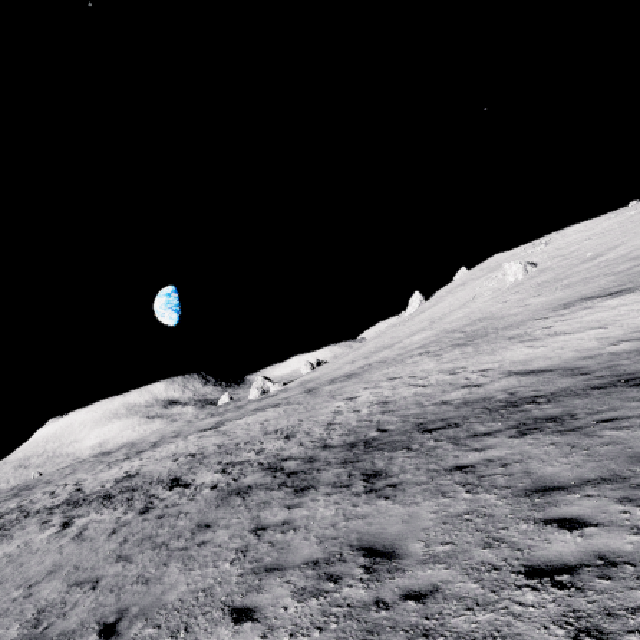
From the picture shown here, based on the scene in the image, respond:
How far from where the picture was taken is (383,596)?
15.9ft

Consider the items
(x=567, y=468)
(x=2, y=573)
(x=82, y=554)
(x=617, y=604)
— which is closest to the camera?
(x=617, y=604)

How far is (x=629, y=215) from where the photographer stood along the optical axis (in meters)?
51.3

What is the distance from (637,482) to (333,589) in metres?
4.05

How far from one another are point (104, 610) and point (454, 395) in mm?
13012

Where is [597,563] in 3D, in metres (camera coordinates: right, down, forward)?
(2.69, 2.38, 4.26)

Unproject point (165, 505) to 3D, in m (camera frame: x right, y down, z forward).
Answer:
(-5.02, 6.09, 14.27)

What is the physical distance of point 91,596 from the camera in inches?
314

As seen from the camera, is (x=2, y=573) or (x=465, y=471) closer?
(x=465, y=471)

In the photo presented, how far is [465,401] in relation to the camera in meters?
15.0

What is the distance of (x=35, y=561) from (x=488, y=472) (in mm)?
12781

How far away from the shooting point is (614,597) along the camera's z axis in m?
3.71

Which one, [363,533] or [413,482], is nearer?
[363,533]

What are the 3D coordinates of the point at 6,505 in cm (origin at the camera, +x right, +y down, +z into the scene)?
(-2713, 1620, 3783)

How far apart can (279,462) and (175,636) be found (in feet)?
32.4

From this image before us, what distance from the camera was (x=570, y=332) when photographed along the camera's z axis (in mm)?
20792

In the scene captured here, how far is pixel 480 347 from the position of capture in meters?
26.1

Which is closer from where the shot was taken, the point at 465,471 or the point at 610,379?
the point at 465,471

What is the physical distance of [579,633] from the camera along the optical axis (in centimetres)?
343

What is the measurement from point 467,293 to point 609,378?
49998 mm

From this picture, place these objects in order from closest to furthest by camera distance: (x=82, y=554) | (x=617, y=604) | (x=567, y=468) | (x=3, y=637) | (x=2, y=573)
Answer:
(x=617, y=604), (x=567, y=468), (x=3, y=637), (x=82, y=554), (x=2, y=573)

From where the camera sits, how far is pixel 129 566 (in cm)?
906

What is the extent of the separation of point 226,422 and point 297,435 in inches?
946
